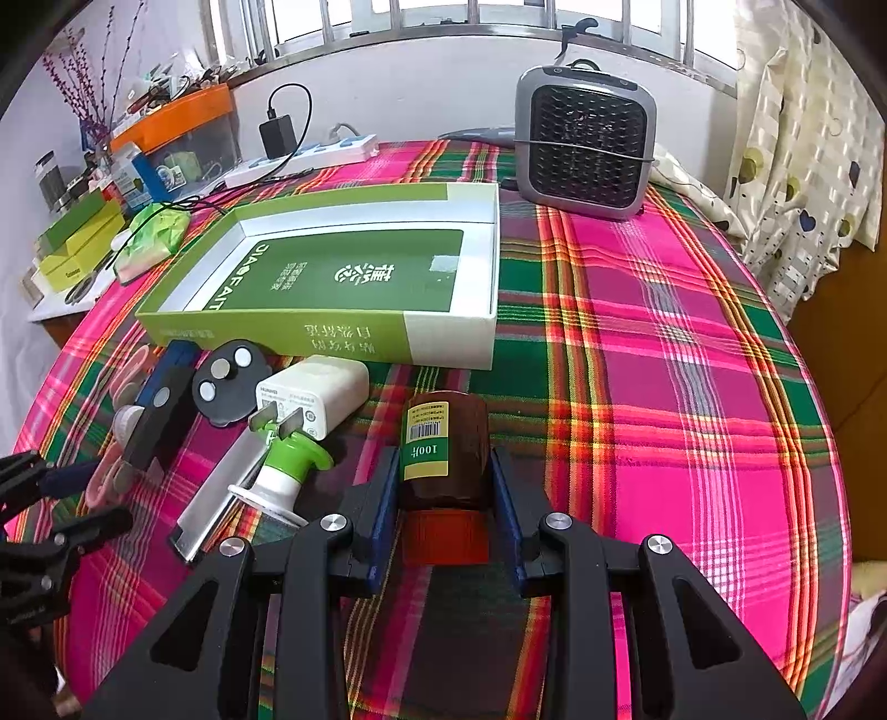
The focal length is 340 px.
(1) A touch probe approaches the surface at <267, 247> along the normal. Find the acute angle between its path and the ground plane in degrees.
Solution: 89 degrees
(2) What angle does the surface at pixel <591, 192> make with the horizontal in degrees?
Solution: 87 degrees
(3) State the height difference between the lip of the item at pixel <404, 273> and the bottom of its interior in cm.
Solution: 3.2 cm
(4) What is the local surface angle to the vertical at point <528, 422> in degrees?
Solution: 90 degrees
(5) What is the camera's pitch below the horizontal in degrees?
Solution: 50 degrees
